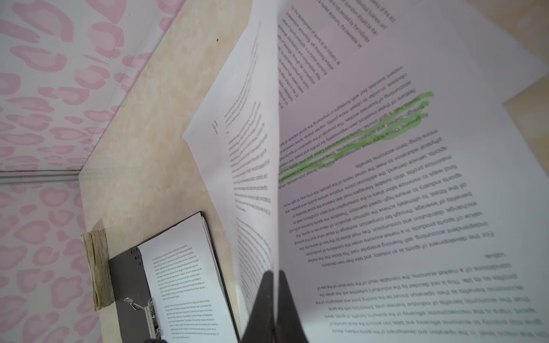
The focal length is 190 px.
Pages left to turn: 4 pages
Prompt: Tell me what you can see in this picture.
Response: Your gripper is over printed sheets of paper, one marked with green, on a beige surface, with a dark clipboard holding more paper nearby and pink patterned material at the side.

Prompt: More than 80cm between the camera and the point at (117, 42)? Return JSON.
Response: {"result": false}

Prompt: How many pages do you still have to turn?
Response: I still have 4 pages to turn.

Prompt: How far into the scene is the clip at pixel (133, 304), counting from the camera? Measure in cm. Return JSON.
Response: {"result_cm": 45.6}

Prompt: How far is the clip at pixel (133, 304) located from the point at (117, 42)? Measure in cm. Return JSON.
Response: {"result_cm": 53.3}

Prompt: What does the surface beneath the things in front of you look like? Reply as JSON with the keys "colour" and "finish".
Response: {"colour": "beige", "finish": "smooth"}

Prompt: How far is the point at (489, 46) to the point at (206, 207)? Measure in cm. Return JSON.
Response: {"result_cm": 31.4}

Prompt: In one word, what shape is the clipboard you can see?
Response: Rectangular

